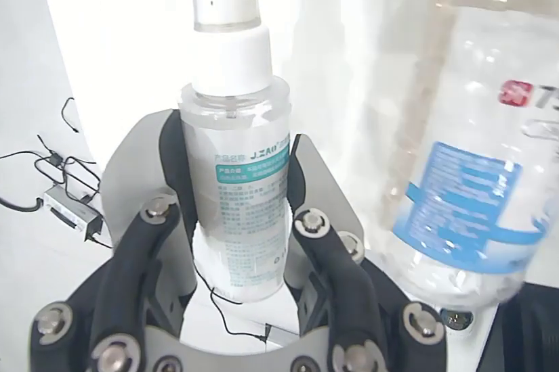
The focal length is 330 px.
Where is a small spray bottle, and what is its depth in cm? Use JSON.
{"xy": [235, 109], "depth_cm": 10.1}
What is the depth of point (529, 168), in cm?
9.8
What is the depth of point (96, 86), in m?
0.239
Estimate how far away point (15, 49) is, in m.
1.129
